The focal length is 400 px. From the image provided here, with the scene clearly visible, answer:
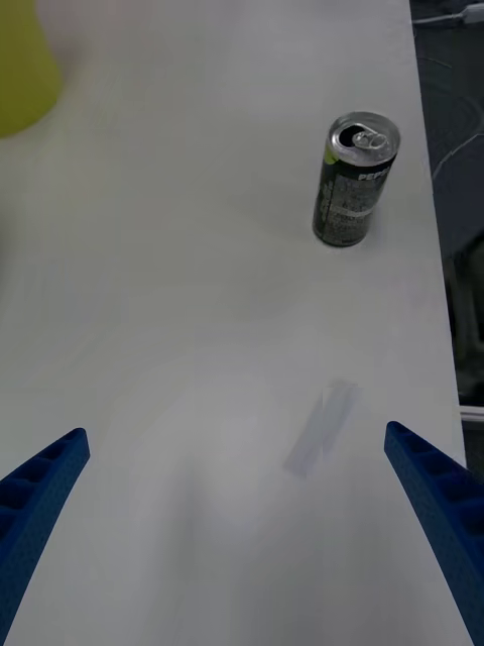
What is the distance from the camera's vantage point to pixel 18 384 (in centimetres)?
33.0

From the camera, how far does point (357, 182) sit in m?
0.289

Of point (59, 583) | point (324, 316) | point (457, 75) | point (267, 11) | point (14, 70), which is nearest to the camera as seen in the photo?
point (59, 583)

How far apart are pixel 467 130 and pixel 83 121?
5.082 feet

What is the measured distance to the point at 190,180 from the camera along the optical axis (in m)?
0.412

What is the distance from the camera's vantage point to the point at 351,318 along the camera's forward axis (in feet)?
1.106

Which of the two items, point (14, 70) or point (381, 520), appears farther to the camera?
point (14, 70)

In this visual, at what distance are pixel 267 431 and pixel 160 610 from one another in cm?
13.7

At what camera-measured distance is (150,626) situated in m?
0.256

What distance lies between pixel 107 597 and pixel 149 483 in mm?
75

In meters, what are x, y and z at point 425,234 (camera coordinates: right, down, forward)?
(0.172, -0.085, 0.369)

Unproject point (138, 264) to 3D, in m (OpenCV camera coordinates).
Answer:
(-0.096, -0.057, 0.372)

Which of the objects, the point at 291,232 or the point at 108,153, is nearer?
the point at 291,232

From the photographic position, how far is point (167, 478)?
293mm

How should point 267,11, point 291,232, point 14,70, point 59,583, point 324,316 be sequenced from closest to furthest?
1. point 59,583
2. point 324,316
3. point 291,232
4. point 14,70
5. point 267,11

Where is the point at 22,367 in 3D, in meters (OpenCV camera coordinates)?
(-0.186, 0.036, 0.336)

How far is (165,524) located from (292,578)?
0.094m

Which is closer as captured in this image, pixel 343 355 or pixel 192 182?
pixel 343 355

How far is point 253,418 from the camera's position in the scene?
30.8 cm

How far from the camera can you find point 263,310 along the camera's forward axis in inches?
13.59

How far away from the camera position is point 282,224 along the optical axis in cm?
38.3

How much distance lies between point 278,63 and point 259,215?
0.769 ft

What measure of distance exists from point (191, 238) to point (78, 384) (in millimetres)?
167
